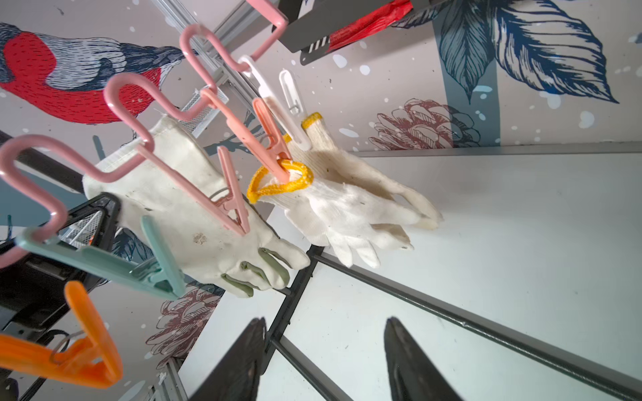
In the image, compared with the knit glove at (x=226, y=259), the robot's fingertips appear lower.
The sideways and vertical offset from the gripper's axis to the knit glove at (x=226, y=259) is 4.5 inches left and 3.5 inches down.
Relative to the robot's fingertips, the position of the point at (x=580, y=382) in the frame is lower.
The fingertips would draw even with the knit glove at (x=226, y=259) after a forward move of 5.6 inches.
